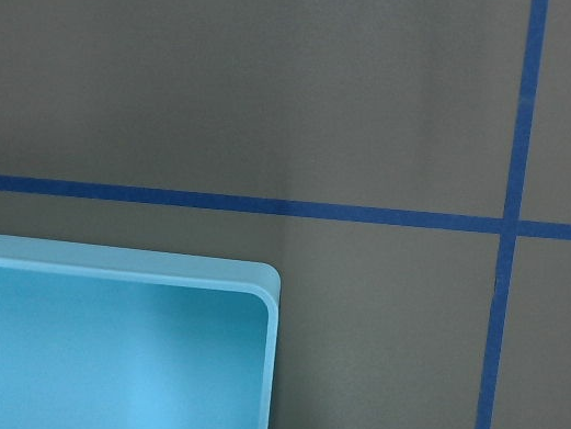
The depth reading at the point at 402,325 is 33.4cm.
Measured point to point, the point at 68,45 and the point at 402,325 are 28.4cm apart.
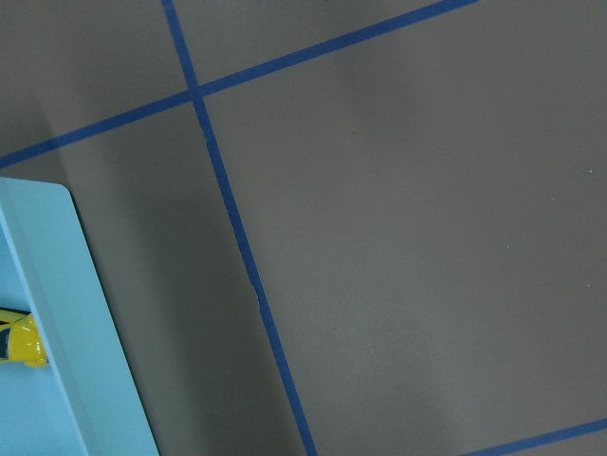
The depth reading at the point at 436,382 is 41.6cm.
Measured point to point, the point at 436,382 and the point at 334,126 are 25.9cm apart.
